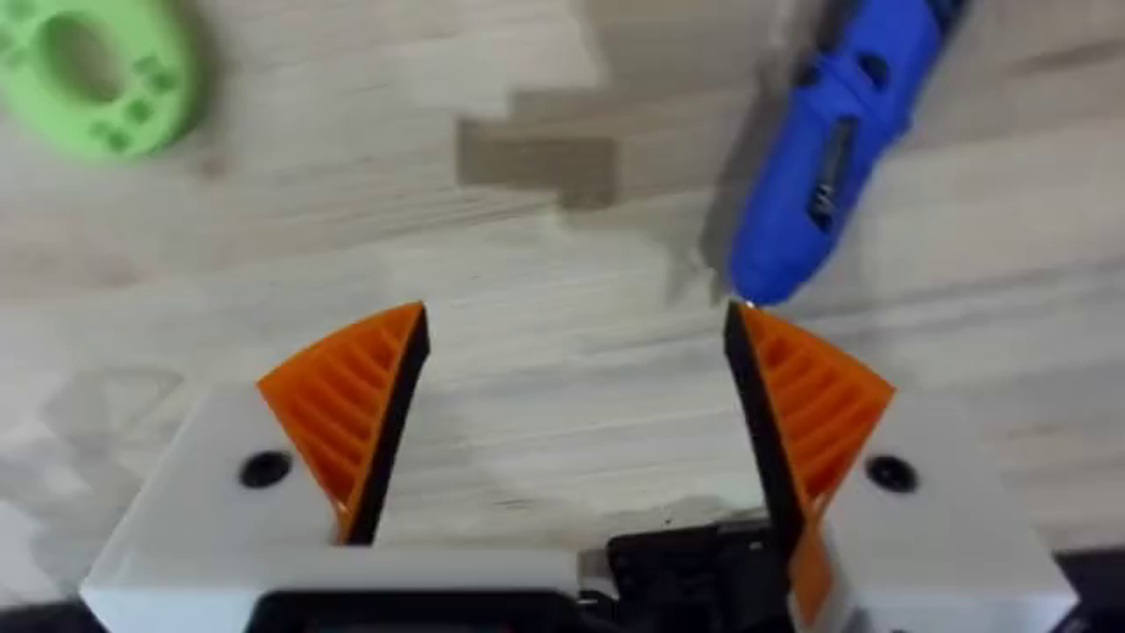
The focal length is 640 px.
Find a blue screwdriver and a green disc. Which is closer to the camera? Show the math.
Blue screwdriver: at (885, 36), depth ≈ 26.4 cm
Green disc: at (111, 116), depth ≈ 29.9 cm
Depths: 26.4 < 29.9
Closer to the camera: blue screwdriver
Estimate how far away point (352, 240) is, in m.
0.35
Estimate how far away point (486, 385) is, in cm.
38.7
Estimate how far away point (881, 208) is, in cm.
33.4
